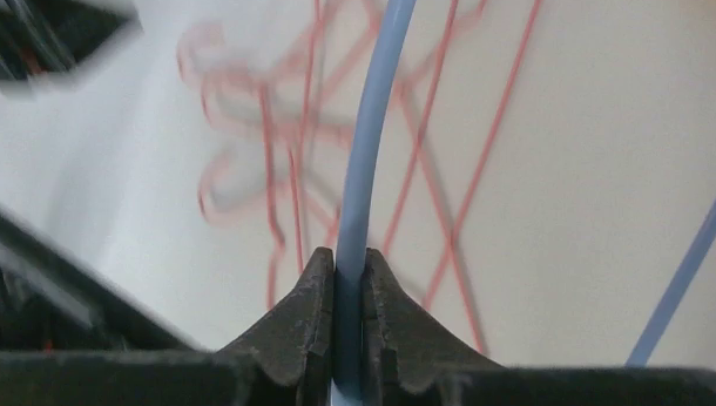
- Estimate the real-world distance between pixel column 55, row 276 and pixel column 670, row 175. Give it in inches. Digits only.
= 22.6
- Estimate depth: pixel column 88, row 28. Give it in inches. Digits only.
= 13.5
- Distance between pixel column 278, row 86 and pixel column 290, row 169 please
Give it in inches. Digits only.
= 3.1
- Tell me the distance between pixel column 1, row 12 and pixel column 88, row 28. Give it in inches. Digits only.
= 2.0
